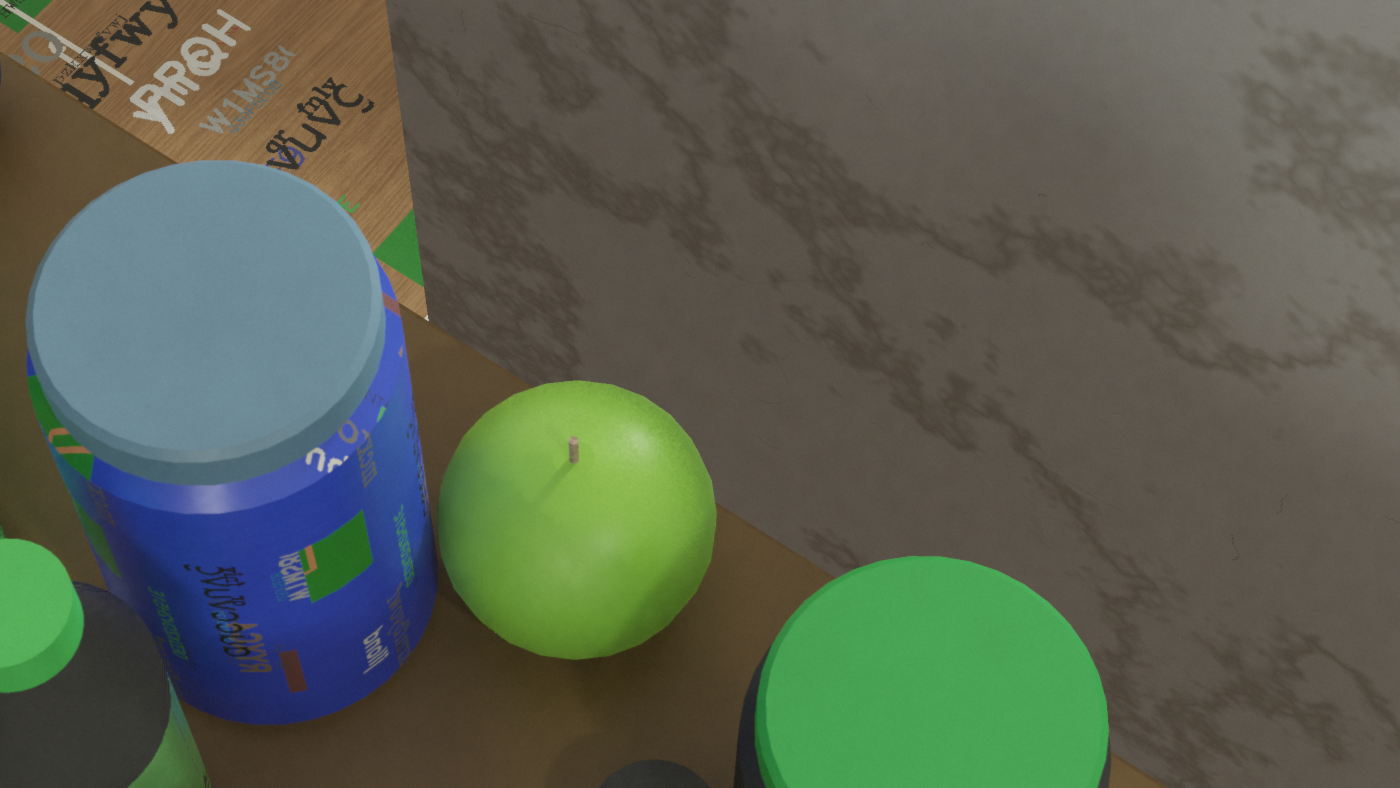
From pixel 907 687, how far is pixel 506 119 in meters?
0.613

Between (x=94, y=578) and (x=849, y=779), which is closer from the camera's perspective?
(x=849, y=779)

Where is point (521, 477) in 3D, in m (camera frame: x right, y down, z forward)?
(-0.045, 0.021, 0.658)

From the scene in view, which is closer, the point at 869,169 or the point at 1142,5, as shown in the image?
the point at 1142,5

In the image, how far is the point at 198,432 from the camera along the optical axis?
22.31 inches

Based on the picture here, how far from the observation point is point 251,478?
0.576 metres

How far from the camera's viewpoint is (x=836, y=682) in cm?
59.2

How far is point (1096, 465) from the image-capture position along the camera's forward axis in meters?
1.076

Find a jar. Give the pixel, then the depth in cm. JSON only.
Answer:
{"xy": [239, 434], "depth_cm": 56.7}

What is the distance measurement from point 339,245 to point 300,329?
0.023 metres

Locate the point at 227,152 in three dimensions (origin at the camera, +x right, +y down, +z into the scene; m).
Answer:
(-0.310, -0.159, 1.710)

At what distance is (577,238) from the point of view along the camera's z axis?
1.206 metres

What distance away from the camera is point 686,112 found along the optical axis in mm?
1061

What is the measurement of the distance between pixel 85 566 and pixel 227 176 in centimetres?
16.4

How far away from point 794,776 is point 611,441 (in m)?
0.118

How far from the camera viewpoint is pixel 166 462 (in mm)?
566

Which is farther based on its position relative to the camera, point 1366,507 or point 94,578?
point 1366,507

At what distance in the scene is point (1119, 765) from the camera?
69.4 cm
